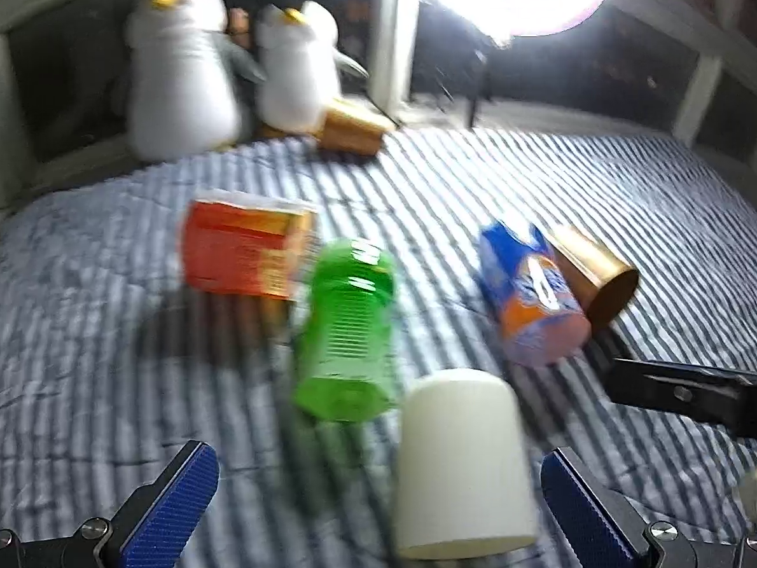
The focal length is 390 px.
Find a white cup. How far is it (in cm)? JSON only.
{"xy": [465, 466], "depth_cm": 18.0}
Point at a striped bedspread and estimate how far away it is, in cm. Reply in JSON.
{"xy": [125, 380], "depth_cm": 26.0}
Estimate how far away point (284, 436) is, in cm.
24.9
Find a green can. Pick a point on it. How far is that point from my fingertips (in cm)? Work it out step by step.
Where the fingertips would meet: at (380, 432), depth ≈ 13.1 cm
Green can: at (350, 336), depth ≈ 23.4 cm
Forward = object depth − fingertip depth = 23.4 − 13.1 = 10.3 cm
Right of the fingertips ≈ -1.8 cm
Down from the fingertips ≈ -3.1 cm
Total distance = √(forward² + right² + down²) = √(10.3² + (-1.8)² + (-3.1)²) = 10.9 cm
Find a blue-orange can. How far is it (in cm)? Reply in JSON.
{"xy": [532, 297], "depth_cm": 26.8}
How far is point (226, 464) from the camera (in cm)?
23.2
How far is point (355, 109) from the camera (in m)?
0.436
